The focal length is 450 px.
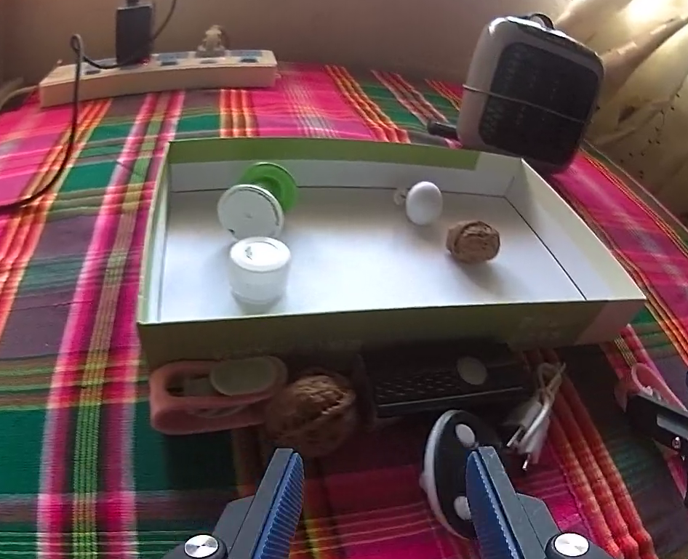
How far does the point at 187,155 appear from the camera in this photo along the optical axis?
0.791 feet

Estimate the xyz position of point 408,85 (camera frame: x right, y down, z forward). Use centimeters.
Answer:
(7.5, -24.7, 52.6)

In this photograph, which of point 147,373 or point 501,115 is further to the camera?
point 501,115

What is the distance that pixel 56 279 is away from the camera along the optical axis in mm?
191

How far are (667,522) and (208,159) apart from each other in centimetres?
30.2

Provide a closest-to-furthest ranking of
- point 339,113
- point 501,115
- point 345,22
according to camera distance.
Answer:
point 501,115
point 339,113
point 345,22

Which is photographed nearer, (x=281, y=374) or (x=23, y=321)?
(x=281, y=374)

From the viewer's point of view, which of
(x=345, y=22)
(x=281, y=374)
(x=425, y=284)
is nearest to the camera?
(x=281, y=374)

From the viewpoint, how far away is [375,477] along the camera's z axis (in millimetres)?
144

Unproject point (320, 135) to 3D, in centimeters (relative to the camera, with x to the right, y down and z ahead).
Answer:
(-2.0, -11.4, 34.2)

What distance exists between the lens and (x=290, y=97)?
411 mm

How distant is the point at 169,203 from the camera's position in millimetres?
240

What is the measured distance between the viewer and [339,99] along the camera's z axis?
0.433 m

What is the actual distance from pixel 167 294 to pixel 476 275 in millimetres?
159

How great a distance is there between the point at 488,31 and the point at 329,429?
0.332 meters

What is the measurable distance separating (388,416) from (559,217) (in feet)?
0.631

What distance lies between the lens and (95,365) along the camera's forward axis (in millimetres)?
160

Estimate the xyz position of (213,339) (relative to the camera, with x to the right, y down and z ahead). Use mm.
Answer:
(-43, 19, 143)

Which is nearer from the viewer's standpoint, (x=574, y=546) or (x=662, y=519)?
(x=574, y=546)

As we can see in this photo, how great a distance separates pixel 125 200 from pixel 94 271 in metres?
0.065

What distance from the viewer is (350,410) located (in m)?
0.139

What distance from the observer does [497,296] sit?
8.96 inches

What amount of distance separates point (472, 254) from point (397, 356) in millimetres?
96
